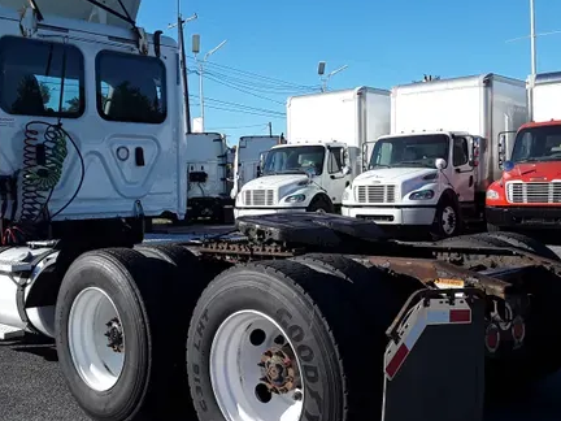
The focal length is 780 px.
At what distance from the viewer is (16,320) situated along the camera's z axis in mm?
5849

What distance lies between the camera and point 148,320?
4.40 meters

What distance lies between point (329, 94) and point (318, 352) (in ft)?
54.6

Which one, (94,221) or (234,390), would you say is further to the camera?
(94,221)

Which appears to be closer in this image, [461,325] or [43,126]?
[461,325]

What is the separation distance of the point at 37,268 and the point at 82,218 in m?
1.04

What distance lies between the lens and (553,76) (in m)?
16.8

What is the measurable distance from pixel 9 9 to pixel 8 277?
2145 millimetres

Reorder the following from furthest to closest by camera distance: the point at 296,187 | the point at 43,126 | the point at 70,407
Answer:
the point at 296,187, the point at 43,126, the point at 70,407

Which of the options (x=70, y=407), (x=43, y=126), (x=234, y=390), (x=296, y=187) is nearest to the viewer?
(x=234, y=390)

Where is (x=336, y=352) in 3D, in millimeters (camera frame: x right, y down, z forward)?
(241, 609, 3345)

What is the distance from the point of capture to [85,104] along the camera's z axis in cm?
654

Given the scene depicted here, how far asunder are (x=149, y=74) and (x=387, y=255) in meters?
3.10

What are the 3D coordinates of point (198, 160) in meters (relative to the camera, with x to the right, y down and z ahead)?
(-2.94, -1.78, 27.58)

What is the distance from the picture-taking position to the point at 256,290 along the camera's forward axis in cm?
375

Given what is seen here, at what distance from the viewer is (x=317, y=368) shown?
341 cm

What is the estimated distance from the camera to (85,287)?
4.90m

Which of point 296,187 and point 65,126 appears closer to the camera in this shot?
point 65,126

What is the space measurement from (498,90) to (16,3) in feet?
41.9

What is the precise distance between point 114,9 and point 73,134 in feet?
5.17

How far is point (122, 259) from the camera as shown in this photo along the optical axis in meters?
4.69

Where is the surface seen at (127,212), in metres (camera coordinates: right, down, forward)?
(-1.36, 0.02, 6.85)

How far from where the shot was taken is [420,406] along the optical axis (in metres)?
3.30
